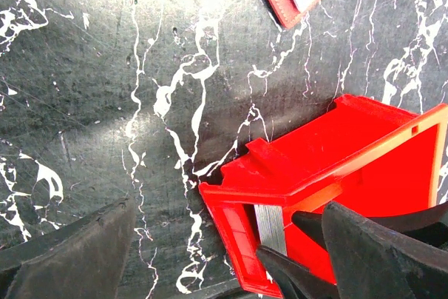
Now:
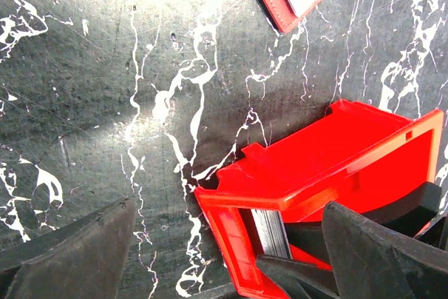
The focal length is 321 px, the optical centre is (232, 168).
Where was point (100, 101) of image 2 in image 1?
[101, 95]
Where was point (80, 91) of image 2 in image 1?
[80, 86]
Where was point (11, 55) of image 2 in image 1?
[11, 48]
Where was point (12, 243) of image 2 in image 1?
[12, 239]
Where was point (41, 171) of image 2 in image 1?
[41, 166]
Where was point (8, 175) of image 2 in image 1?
[8, 170]
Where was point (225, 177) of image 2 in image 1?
[228, 173]
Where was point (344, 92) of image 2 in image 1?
[346, 89]
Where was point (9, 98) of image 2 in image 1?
[9, 92]
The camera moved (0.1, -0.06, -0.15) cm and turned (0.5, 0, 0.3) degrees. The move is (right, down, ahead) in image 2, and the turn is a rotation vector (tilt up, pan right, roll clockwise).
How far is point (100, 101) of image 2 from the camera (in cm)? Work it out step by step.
Match in image 1: (101, 95)
Lens distortion: small
Without the rotation = (101, 95) rotated by (-0.5, 0, -0.3) degrees = (101, 99)
Shift in y = 99 - 101 = -2 px, too small to triangulate
Depth ~ 19.7 cm
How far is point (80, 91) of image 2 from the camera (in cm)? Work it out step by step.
Match in image 1: (80, 86)
Lens distortion: small
Without the rotation = (80, 86) rotated by (-0.5, 0, -0.3) degrees = (80, 90)
Shift in y = 90 - 91 = -1 px, too small to triangulate
Depth ~ 19.0 cm
